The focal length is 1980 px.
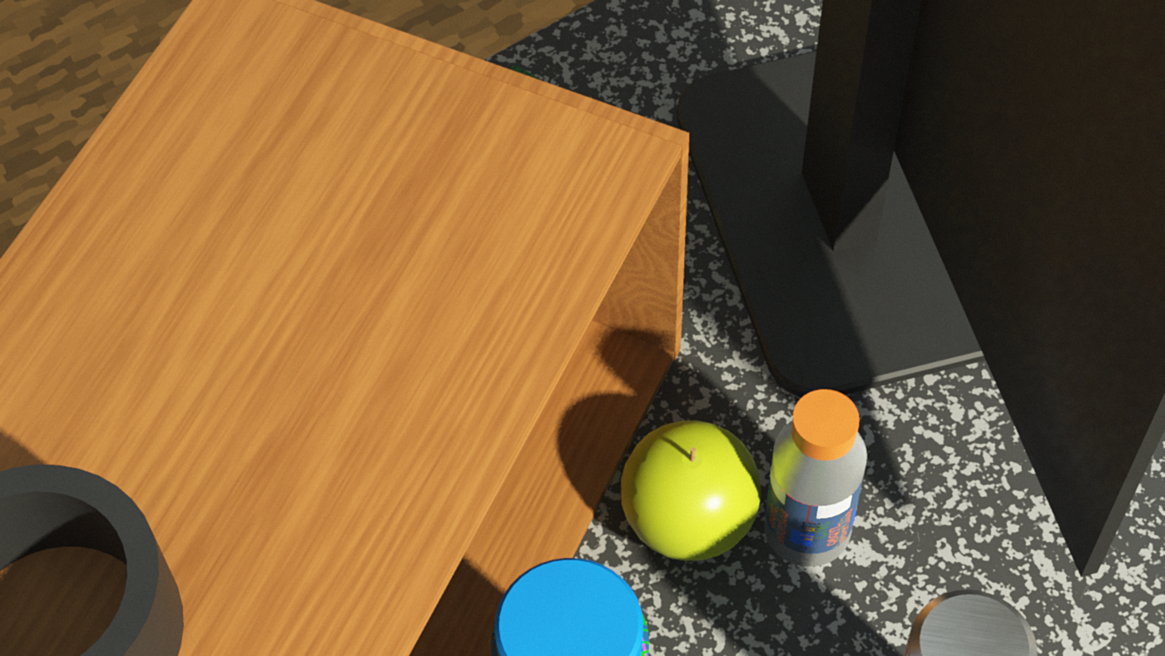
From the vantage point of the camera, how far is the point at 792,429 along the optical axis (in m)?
0.906

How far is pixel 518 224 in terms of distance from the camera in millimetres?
870

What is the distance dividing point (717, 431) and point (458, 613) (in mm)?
155

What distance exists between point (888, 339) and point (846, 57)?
0.163m

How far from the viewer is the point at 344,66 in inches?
36.21

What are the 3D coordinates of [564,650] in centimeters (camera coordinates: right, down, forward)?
(-0.7, 13.1, 80.2)

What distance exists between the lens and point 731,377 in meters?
1.044

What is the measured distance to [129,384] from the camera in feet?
2.727

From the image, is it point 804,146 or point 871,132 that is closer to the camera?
point 871,132

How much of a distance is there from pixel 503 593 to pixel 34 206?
108.9 cm

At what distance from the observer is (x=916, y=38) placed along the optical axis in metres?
0.934

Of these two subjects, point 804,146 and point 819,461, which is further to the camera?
point 804,146

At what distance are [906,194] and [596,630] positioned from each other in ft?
1.271

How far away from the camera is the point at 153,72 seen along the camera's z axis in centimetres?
92.0

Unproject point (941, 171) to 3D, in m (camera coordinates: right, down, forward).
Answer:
(0.171, -0.074, 0.944)

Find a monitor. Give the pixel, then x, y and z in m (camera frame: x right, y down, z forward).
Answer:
[999,201], at (0.184, -0.056, 0.874)

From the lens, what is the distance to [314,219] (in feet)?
2.868

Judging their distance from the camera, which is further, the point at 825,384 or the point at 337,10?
the point at 825,384
